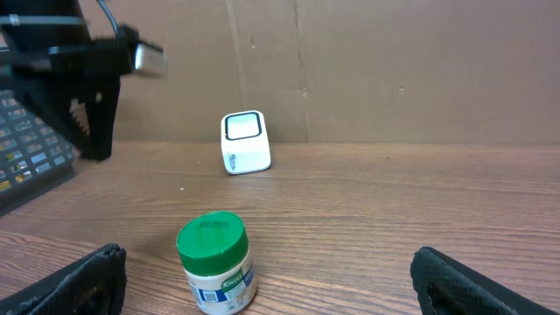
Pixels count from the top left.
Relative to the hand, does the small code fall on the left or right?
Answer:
Confirmed: left.
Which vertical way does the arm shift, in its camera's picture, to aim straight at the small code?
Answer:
Go down to aim at the small code.
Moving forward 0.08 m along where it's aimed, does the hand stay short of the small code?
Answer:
Yes.
